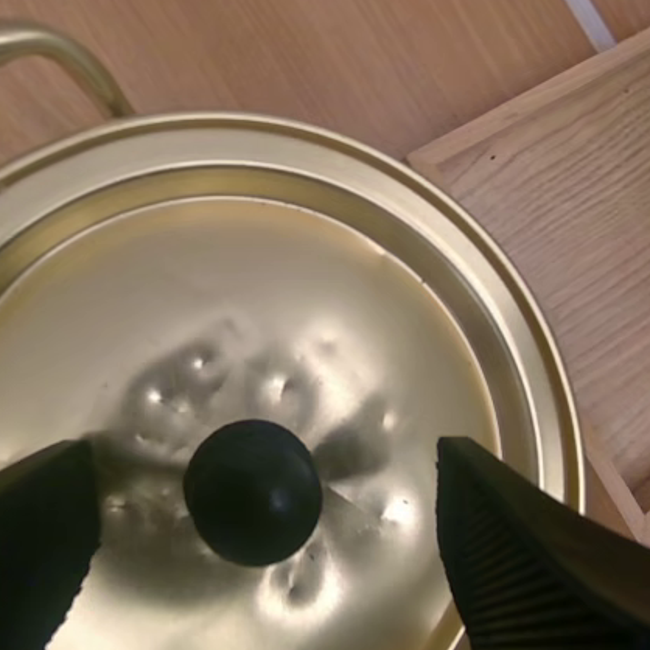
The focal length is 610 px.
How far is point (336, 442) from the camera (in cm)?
13.8
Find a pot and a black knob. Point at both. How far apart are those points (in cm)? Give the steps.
Pot: pixel (160, 280), depth ≈ 14.0 cm
Black knob: pixel (251, 479), depth ≈ 10.8 cm
Offset across the image ≈ 4.5 cm
Depth offset = 14.0 - 10.8 = 3.2 cm
Distance = √(offset across the image² + depth offset²) = √(4.5² + 3.2²) = 5.5 cm
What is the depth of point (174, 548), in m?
0.126
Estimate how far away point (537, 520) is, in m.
0.078
